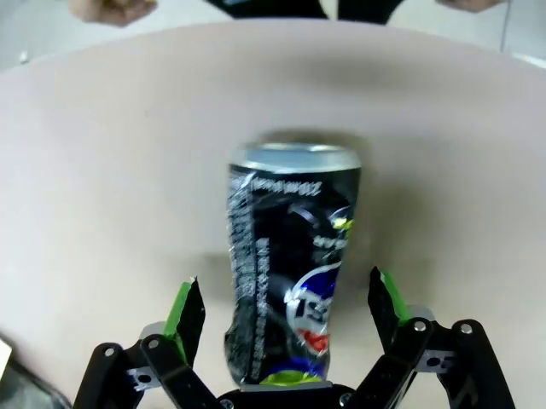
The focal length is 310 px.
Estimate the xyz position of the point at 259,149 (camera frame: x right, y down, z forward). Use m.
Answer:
(-0.005, -0.021, 0.108)

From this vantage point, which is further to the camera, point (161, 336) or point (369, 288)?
point (369, 288)

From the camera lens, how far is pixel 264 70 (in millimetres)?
136

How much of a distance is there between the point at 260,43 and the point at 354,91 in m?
0.05

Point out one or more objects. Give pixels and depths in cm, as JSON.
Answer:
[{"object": "black can", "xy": [290, 256], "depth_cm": 11.0}]

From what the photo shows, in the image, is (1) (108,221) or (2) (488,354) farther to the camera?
(1) (108,221)

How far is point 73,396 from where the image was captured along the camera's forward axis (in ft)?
0.90

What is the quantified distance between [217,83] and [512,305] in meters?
0.20

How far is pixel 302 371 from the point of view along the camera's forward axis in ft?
0.41

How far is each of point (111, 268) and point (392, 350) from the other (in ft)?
0.59

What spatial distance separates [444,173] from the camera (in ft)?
0.42

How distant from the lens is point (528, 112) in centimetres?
10.9

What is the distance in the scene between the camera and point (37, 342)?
260 millimetres

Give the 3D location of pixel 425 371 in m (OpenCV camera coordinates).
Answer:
(0.053, 0.056, 0.089)

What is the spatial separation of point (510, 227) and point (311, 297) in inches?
4.30

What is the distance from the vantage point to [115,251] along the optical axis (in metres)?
0.18

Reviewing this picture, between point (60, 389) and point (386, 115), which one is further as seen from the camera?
point (60, 389)

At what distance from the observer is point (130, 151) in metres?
0.16
